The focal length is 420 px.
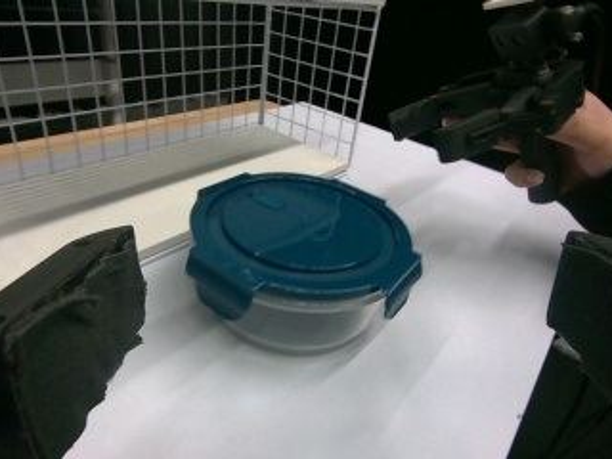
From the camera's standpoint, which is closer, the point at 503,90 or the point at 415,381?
the point at 415,381

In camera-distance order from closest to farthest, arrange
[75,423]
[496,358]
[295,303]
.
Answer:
[75,423]
[295,303]
[496,358]

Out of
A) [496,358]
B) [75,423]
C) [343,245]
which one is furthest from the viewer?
[496,358]

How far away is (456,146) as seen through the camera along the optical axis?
0.264 metres

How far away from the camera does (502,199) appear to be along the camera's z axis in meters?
0.520

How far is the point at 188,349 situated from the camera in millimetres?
259

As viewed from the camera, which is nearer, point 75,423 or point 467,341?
point 75,423

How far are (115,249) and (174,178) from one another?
0.362 metres

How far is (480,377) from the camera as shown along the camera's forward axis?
0.272 m

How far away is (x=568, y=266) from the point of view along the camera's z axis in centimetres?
8.4

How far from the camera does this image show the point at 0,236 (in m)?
0.300

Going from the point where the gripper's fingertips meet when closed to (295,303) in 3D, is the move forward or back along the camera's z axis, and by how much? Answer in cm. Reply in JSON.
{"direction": "forward", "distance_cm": 10.8}

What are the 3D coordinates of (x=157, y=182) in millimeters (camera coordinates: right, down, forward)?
(-145, -46, 403)

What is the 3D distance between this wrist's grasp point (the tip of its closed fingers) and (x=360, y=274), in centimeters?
12.9

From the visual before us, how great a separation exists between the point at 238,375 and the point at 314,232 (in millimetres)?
99

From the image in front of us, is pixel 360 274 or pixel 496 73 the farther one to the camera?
pixel 496 73

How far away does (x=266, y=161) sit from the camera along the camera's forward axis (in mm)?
480

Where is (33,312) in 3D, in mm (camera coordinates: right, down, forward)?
(-36, 11, 55)

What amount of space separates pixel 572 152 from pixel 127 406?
0.355m

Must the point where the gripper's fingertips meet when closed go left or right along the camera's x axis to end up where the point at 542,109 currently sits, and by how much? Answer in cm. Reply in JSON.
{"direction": "right", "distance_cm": 13.6}

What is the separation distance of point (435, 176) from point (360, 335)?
33.0 cm

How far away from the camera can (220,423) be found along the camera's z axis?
21.9cm

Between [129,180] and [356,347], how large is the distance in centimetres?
26.8

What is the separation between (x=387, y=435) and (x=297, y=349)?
0.072 m

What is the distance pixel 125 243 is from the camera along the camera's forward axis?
0.075m

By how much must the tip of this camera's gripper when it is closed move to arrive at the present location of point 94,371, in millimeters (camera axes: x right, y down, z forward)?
(-44, 16, -47)

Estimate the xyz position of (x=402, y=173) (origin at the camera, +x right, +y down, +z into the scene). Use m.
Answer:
(0.128, -0.075, 0.552)
